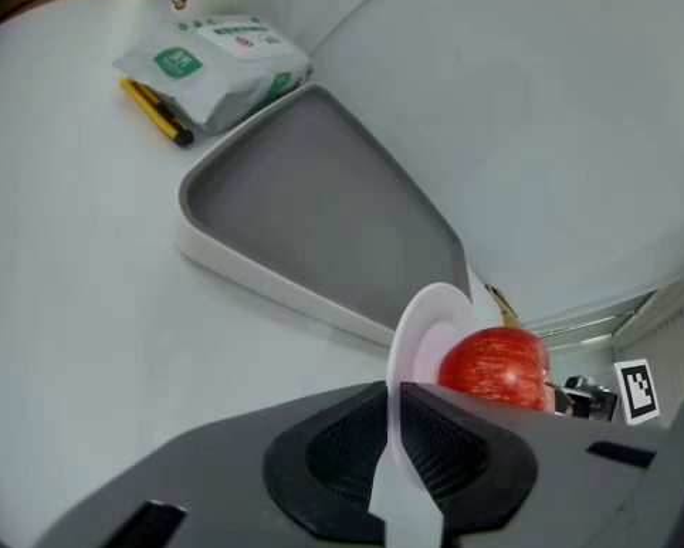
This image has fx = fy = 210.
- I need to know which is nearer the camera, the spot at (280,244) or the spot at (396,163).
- the spot at (280,244)
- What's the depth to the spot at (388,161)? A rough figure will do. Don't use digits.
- three hundred three millimetres
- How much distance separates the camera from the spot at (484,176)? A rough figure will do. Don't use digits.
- four hundred twenty-five millimetres
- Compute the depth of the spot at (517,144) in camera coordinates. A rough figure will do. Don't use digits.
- three hundred thirty-one millimetres
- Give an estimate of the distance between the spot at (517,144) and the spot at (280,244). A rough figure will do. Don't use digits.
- five hundred twenty-six millimetres
